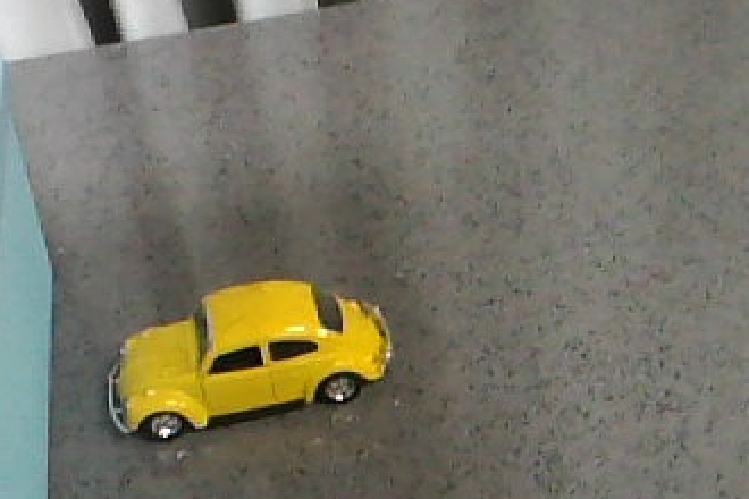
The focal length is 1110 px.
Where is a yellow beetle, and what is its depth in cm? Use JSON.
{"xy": [271, 341], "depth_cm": 41.8}
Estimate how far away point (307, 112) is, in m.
0.597
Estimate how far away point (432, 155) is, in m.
0.560
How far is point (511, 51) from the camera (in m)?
0.625
